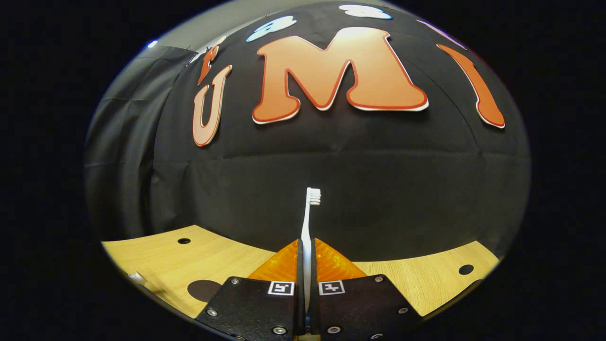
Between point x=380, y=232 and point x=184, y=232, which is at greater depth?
It's point x=184, y=232.

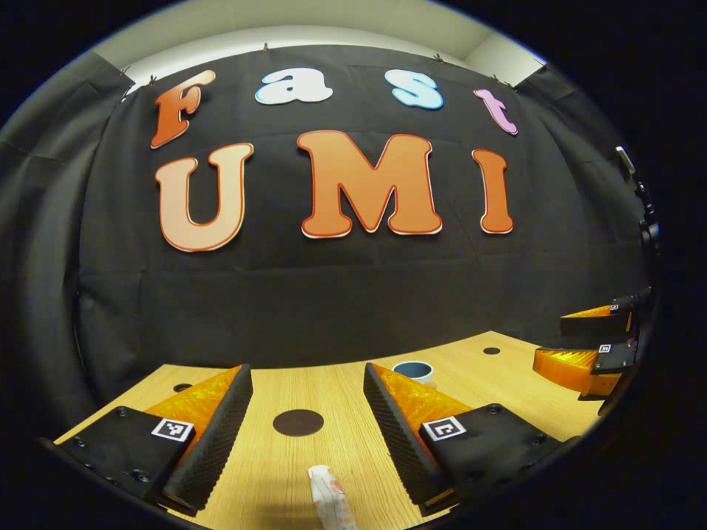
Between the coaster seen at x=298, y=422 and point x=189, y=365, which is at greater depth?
It's point x=189, y=365.

